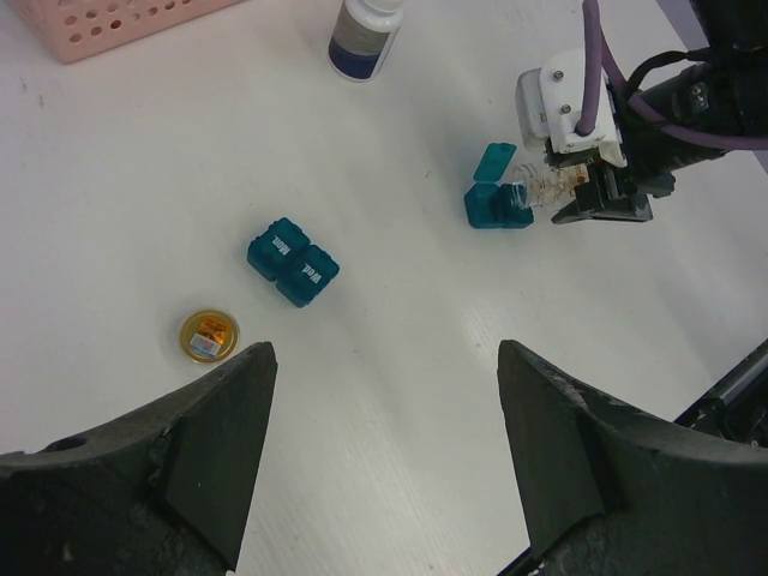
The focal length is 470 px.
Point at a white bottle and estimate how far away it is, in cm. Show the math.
Pixel: (366, 29)
Endpoints: (336, 26), (390, 44)
Apparent size = √((390 − 336)² + (44 − 26)²) = 57 px
True size ≈ 4.6 cm
Distance = focal length × true size / apparent size = 470 × 4.6 / 57 = 37.9 cm
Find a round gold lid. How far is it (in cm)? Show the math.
Pixel: (209, 335)
Endpoints: (180, 336), (238, 336)
Apparent size = 238 − 180 = 58 px
True size ≈ 3.5 cm
Distance = focal length × true size / apparent size = 470 × 3.5 / 58 = 28.4 cm
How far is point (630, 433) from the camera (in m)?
0.075
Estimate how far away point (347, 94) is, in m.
0.419
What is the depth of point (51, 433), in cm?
26.9
